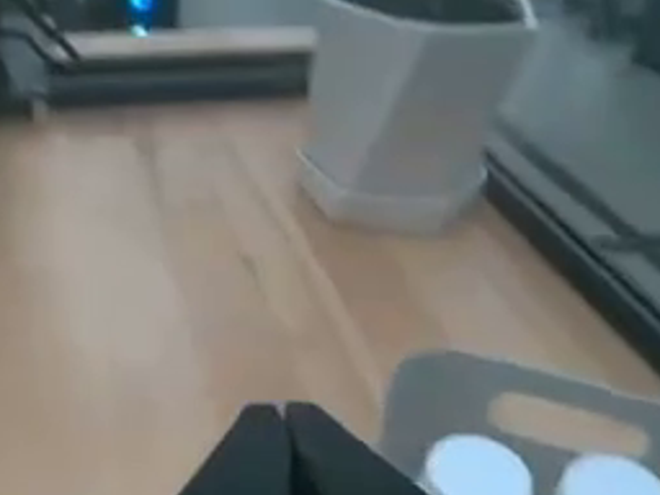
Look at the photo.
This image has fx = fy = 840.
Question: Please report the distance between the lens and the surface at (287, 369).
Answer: 44.1 cm

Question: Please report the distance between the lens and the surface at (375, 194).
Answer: 56.8 cm

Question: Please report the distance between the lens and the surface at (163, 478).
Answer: 36.3 cm

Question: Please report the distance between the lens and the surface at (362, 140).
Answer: 54.9 cm

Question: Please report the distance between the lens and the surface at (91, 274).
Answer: 49.3 cm

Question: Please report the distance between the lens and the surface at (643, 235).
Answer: 255.6 cm

